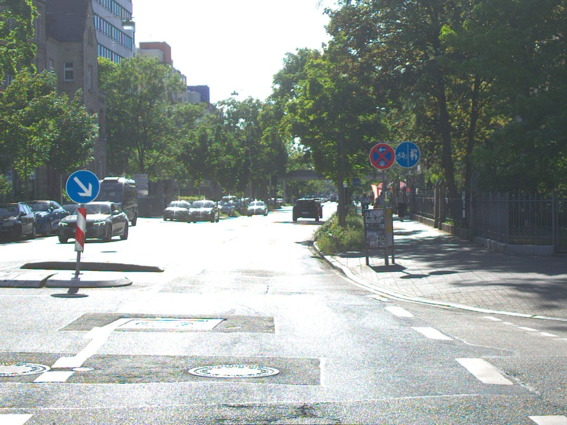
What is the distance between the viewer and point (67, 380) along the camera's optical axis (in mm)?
10008

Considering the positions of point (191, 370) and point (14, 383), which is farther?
point (191, 370)

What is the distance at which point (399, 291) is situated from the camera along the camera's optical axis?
20423 mm

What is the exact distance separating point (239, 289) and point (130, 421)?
12198 millimetres

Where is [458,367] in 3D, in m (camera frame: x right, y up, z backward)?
(1.58, -1.39, -11.01)

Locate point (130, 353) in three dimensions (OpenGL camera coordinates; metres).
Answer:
(-1.49, -1.36, -11.80)

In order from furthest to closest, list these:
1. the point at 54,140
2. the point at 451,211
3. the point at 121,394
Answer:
the point at 54,140
the point at 451,211
the point at 121,394

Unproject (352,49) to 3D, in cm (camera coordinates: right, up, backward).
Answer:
(253, 599, -4491)

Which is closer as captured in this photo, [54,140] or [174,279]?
[174,279]

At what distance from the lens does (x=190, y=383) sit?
987cm

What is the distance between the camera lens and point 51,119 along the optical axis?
52950mm

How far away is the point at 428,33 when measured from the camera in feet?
139

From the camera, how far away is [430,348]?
482 inches

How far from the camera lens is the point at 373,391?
9.54 meters

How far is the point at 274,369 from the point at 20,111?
41132 millimetres

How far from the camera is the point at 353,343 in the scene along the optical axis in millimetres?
12771

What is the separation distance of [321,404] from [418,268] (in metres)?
16.4

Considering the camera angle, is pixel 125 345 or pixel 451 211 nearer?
pixel 125 345

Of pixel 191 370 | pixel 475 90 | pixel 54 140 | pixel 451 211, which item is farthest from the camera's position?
pixel 54 140

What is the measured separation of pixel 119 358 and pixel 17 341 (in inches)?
71.7

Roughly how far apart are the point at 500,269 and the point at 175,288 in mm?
6887

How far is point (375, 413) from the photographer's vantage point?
867cm

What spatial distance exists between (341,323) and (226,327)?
155 centimetres
